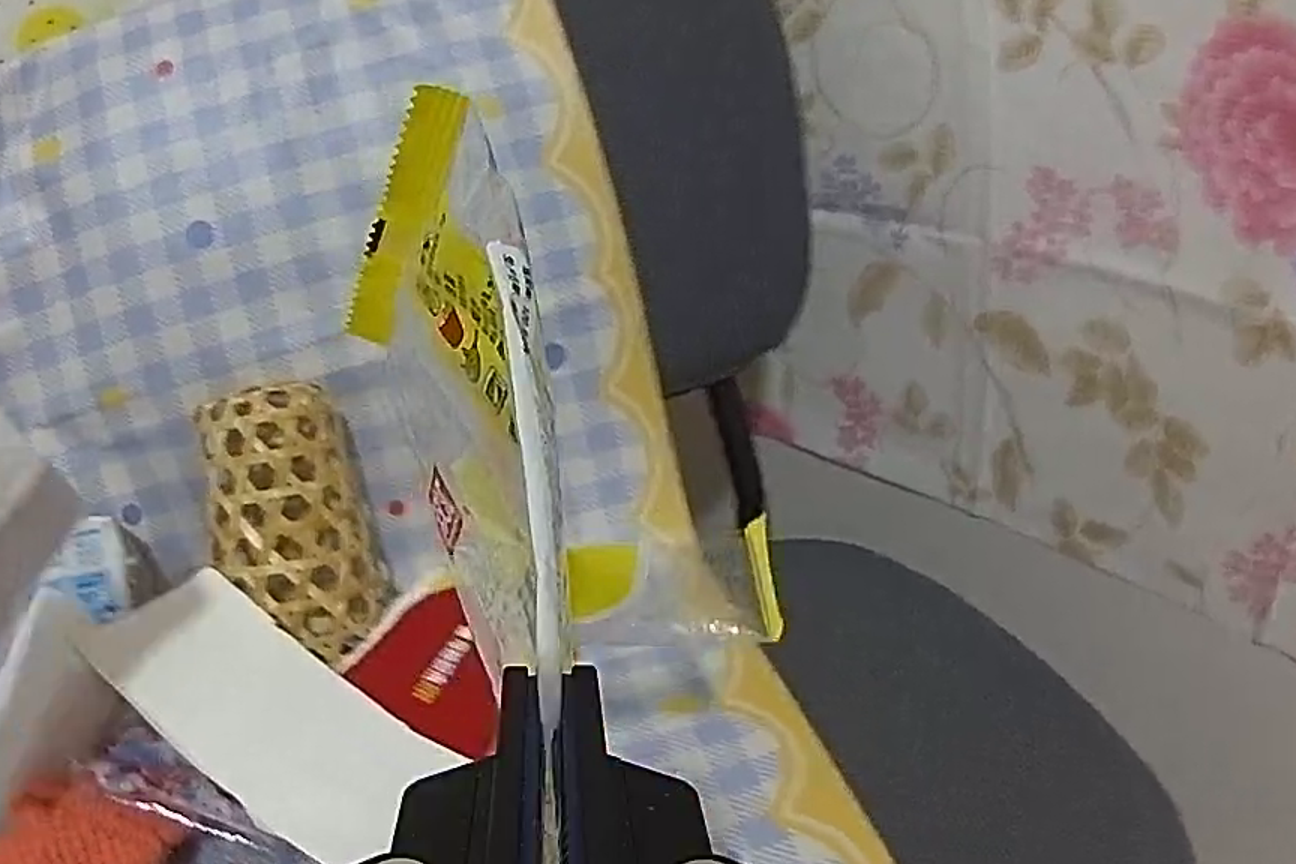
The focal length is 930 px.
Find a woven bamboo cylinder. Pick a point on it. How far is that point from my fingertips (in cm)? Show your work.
Where the fingertips would meet: pixel (551, 723), depth ≈ 12.9 cm
Woven bamboo cylinder: pixel (287, 486), depth ≈ 40.3 cm
Forward = object depth − fingertip depth = 40.3 − 12.9 = 27.4 cm
Right of the fingertips ≈ -11.6 cm
Down from the fingertips ≈ -2.9 cm
Total distance = √(forward² + right² + down²) = √(27.4² + (-11.6)² + (-2.9)²) = 29.9 cm
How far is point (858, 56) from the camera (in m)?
0.508
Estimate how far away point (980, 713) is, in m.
0.343
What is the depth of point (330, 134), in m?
0.444
